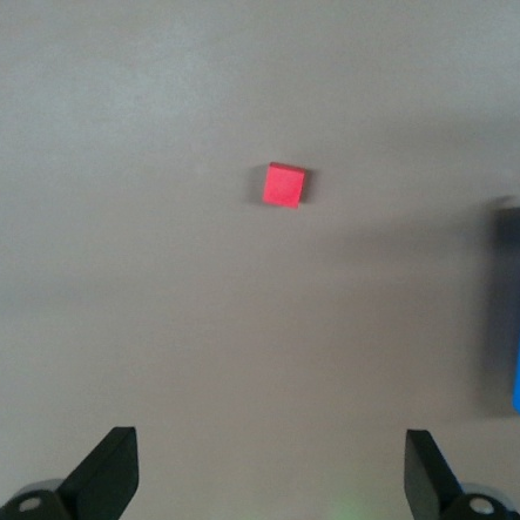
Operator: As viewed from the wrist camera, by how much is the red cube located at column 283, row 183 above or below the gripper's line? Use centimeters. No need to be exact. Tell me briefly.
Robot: Target offset 13 cm up.
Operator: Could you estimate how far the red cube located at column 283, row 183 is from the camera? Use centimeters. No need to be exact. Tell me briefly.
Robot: Roughly 42 cm from the viewpoint.
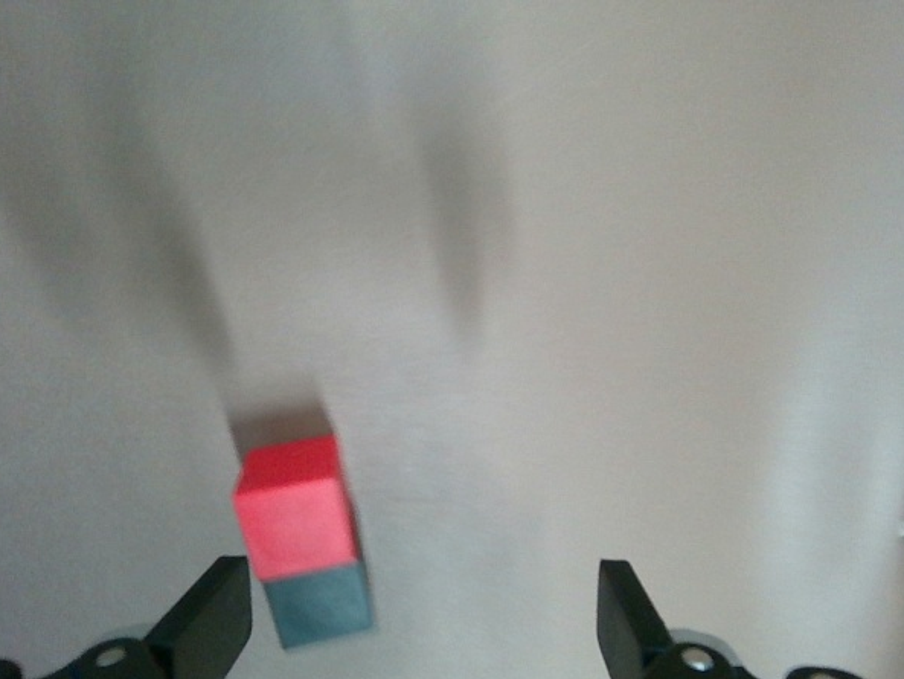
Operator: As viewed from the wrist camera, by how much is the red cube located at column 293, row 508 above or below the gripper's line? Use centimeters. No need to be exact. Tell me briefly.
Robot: Target offset 2 cm up.
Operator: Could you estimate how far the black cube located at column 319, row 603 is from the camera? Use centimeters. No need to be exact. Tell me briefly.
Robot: Roughly 19 cm from the viewpoint.
